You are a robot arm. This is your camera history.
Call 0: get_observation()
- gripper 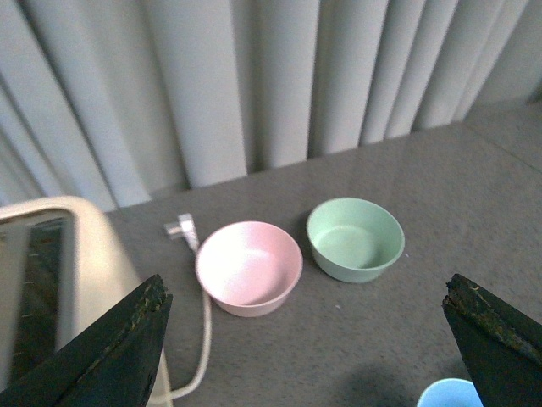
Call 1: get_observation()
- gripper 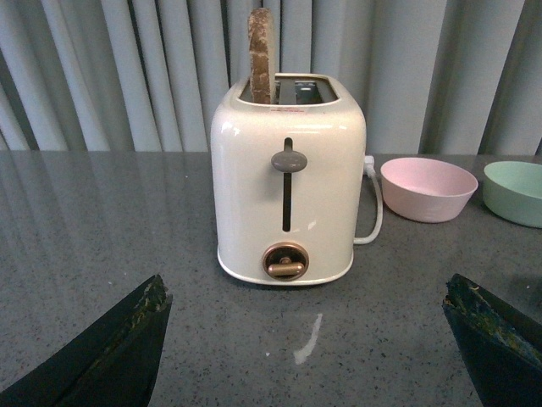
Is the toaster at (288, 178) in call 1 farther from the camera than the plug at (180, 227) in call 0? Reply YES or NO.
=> NO
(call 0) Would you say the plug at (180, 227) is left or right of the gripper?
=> Left
